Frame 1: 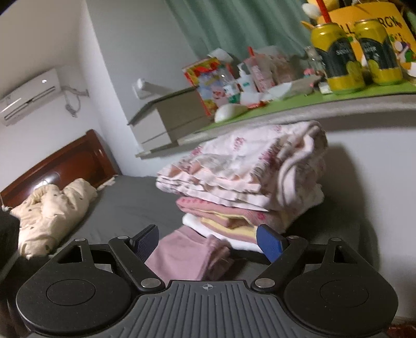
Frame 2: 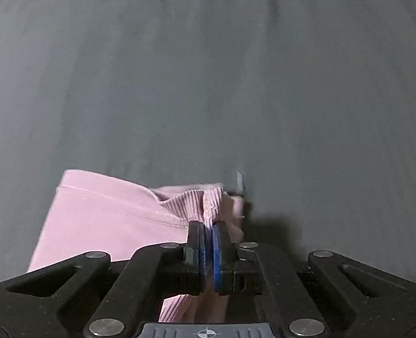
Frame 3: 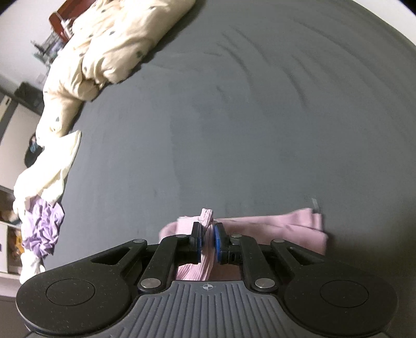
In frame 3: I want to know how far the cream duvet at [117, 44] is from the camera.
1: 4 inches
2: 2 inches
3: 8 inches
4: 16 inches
4: 16 inches
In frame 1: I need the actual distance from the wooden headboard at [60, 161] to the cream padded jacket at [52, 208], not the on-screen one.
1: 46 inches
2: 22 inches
1: 46 inches
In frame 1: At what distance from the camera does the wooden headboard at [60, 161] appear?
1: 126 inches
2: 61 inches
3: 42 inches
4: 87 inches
2: 61 inches
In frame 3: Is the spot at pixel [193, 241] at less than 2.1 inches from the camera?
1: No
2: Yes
1: No
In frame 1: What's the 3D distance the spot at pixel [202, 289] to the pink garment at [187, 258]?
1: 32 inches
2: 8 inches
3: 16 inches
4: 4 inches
2: 8 inches
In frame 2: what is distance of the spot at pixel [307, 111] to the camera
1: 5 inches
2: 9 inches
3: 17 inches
2: 9 inches
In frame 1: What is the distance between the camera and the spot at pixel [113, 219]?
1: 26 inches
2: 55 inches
1: 26 inches
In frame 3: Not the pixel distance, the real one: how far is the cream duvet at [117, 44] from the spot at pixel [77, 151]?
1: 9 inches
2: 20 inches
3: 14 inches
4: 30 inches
3: 14 inches
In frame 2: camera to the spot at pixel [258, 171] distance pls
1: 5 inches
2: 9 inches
2: 9 inches
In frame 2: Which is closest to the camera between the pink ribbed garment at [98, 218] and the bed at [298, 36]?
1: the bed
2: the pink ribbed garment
2: the pink ribbed garment
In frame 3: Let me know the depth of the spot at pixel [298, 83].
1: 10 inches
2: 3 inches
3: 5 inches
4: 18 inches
1: 10 inches
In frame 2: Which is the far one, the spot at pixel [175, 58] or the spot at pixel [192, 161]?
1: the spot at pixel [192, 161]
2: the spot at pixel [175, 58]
2: the spot at pixel [175, 58]
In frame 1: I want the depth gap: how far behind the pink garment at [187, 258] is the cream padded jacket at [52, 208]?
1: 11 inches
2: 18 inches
2: 18 inches
